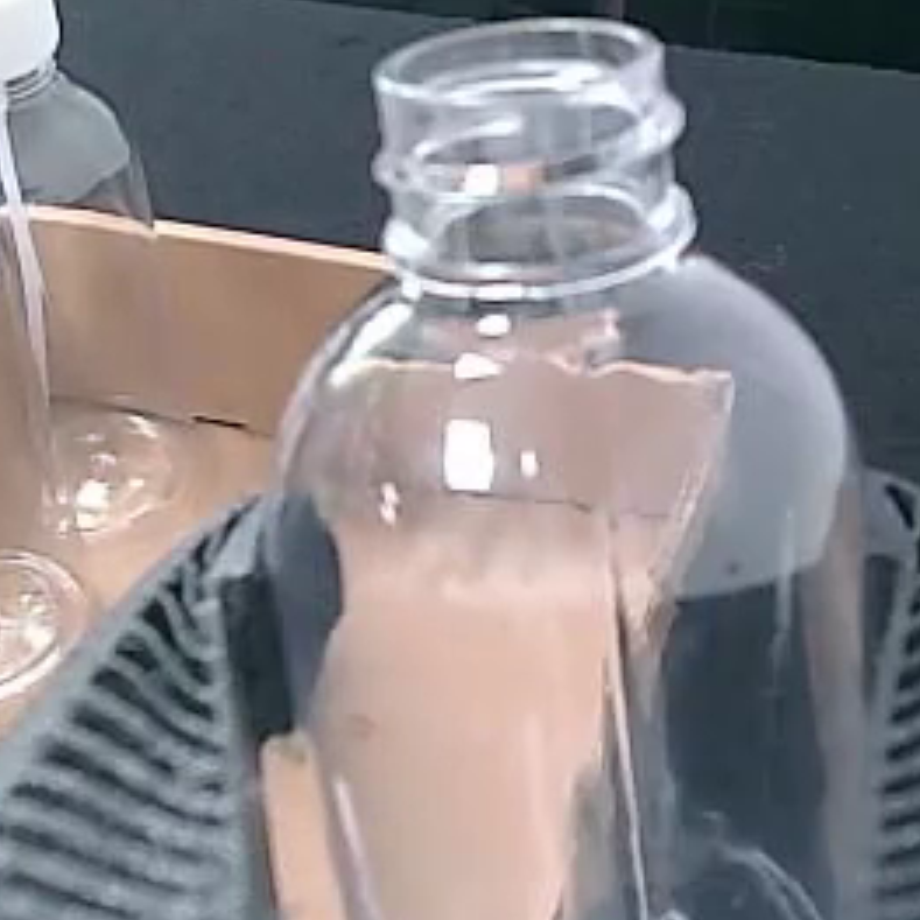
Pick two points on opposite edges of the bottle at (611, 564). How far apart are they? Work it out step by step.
Actual size ≈ 3.7 cm
Edge pixels: (342, 572), (859, 557)
Apparent size = √((859 − 342)² + (572 − 557)²) = 517 px
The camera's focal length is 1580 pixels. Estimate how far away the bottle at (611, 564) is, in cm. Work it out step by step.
Distance from the camera = focal length × actual size ÷ apparent size = 1580 × 3.7 ÷ 517 = 11.3 cm
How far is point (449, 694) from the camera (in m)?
0.11
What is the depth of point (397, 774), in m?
0.11
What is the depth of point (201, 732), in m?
0.10
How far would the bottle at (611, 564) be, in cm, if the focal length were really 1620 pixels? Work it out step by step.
Distance from the camera = focal length × actual size ÷ apparent size = 1620 × 3.7 ÷ 517 = 11.6 cm
